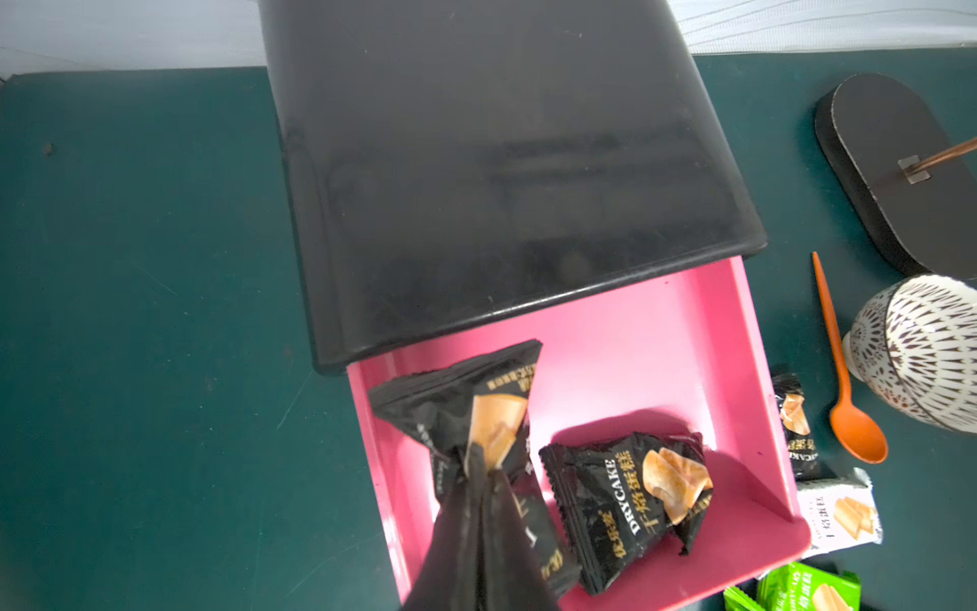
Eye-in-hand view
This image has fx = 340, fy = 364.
(1) To grab the white cookie packet at column 839, row 512, should the operator jog the gripper to the left or right, as seen in the camera image?
[a] left [b] right
Solution: b
(2) For someone facing the lens head-on, which arm, right or left, could reach the white cookie packet at column 839, row 512 without crossing their body?
[a] right [b] left
Solution: b
(3) Tapping the black packet at column 802, row 450 on its right edge sends it which way, away from the centre or toward the centre of the image?
[a] away from the centre [b] toward the centre
Solution: b
